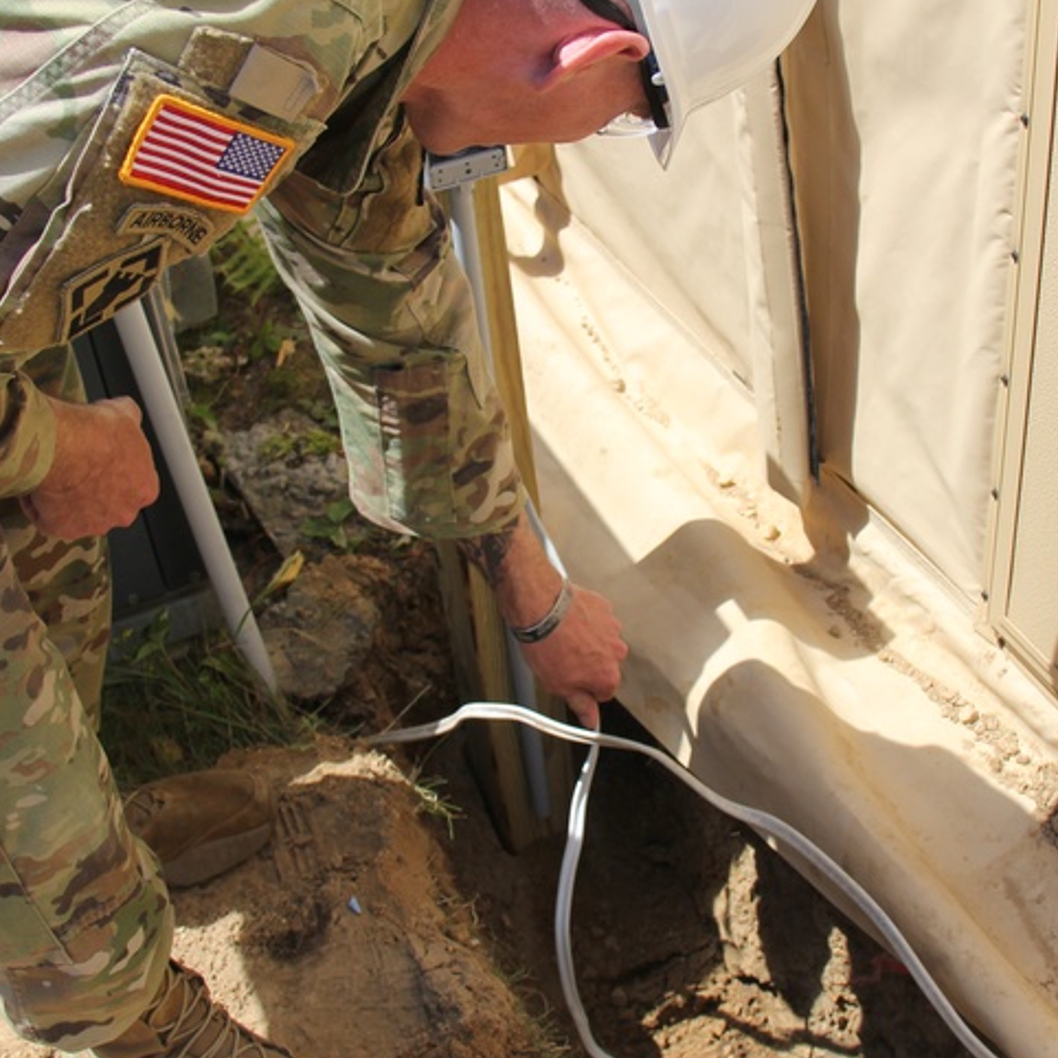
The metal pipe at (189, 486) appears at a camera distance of 199.4 cm.
